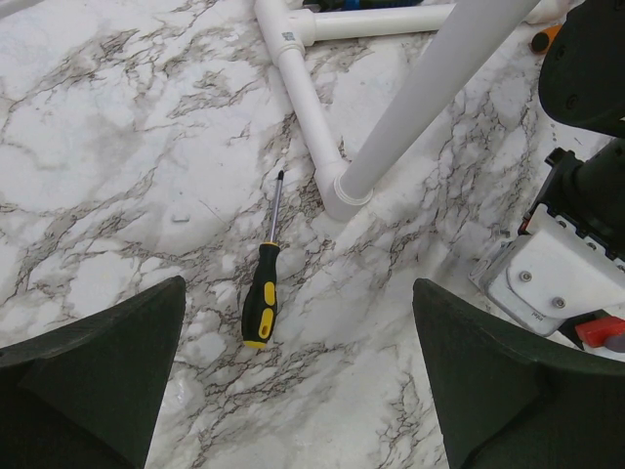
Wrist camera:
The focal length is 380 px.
The photo places pixel (268,350) at a depth of 30.8 cm.
The straight-line distance between pixel (543,357) and pixel (559,70) is 15.7 cm.
As for pixel (30,230) and pixel (173,24), the farther away is pixel (173,24).
The distance from the camera to pixel (543,357) is 7.4 cm.
From where the picture was taken, pixel (10,340) is about 27.4 cm away.
The z-distance from the camera to pixel (559,70) is 17.4 cm.
Pixel (513,21) is at a depth of 14.9 cm.
